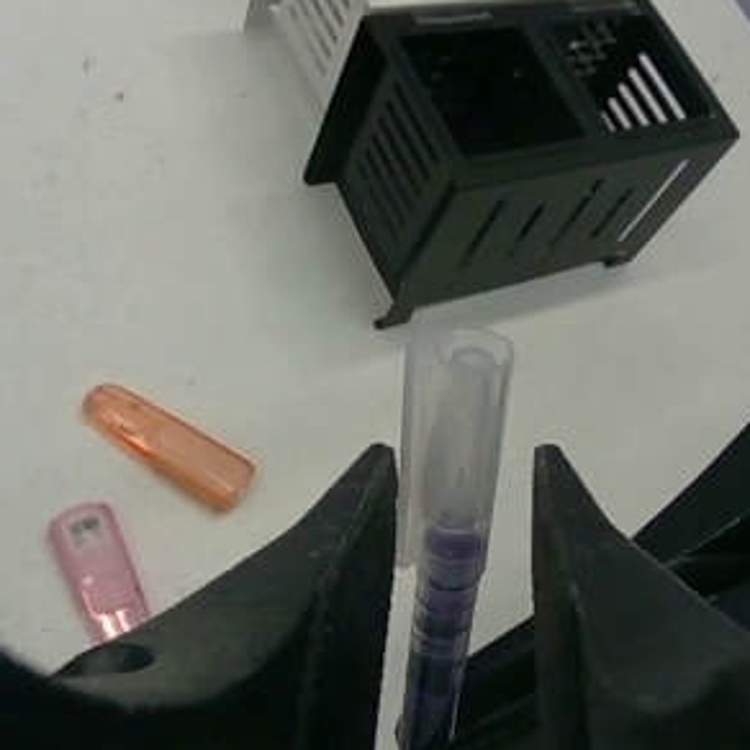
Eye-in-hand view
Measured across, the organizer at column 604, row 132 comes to 15.4cm.
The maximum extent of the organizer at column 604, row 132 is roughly 21.9cm.
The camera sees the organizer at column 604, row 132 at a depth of 51.0cm.
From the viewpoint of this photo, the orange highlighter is 46.5cm away.
